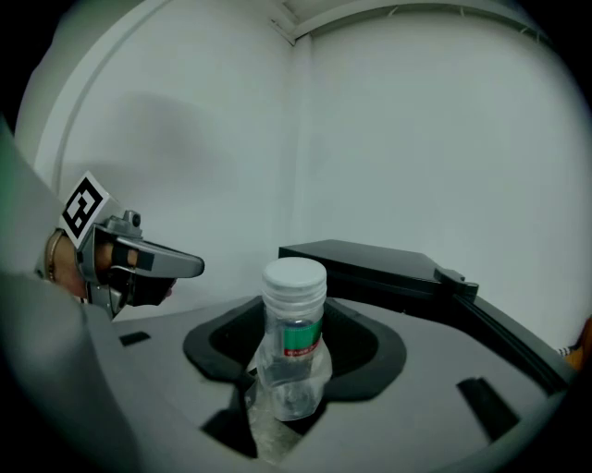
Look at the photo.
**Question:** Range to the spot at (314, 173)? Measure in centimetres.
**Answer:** Roughly 65.2 centimetres

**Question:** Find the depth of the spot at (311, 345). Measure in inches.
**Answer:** Roughly 3.1 inches

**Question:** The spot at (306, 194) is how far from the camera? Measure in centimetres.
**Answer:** Roughly 68.4 centimetres

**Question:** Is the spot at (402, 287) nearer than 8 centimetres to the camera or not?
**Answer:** No

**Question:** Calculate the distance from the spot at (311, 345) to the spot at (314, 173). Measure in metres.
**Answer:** Roughly 0.684 metres

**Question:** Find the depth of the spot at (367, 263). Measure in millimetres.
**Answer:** Roughly 250 millimetres

